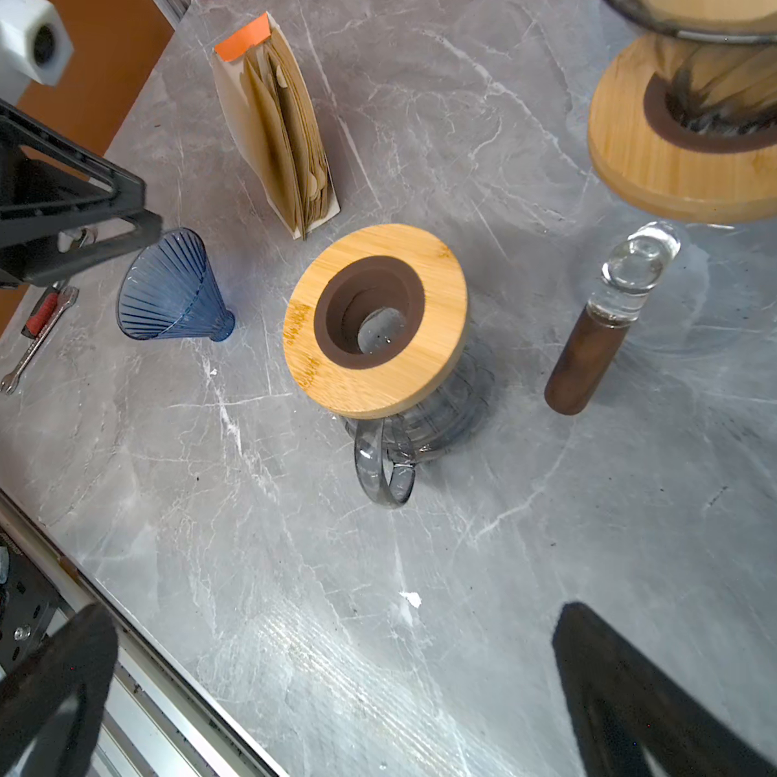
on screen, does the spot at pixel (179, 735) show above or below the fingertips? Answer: In the camera image, the spot at pixel (179, 735) is below the fingertips.
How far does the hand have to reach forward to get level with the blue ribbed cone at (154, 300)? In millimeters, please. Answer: About 310 mm along the axis.
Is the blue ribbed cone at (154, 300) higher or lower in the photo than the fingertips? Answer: The blue ribbed cone at (154, 300) is higher in the photo.
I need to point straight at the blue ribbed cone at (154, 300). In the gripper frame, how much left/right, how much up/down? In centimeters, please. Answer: It's 15.8 cm to the left and 2.9 cm down in the gripper's frame.
